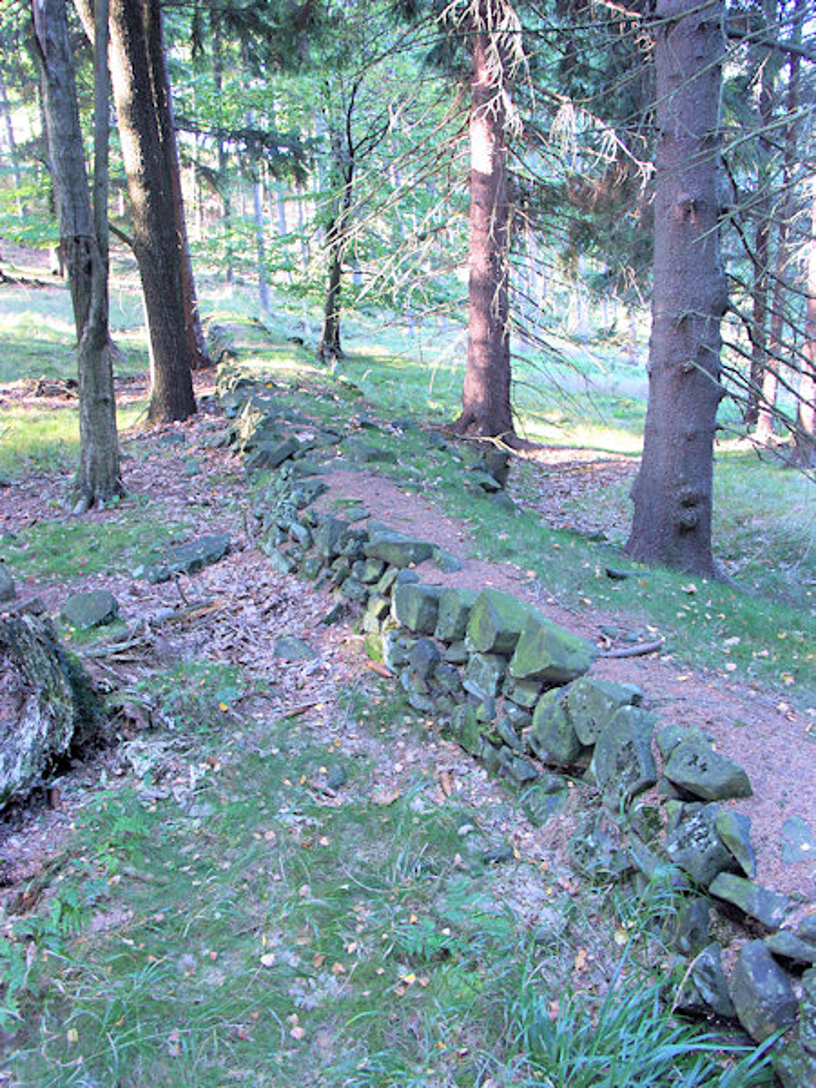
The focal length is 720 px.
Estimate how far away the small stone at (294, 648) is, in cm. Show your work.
Opposite edges: (275, 641), (315, 656)
Real span ≈ 29.9 cm
Apparent span = √((315 - 275)² + (656 - 641)²) = 43 px
Distance from the camera = focal length × real span / apparent span = 720 × 29.9 / 43 = 500.7 cm
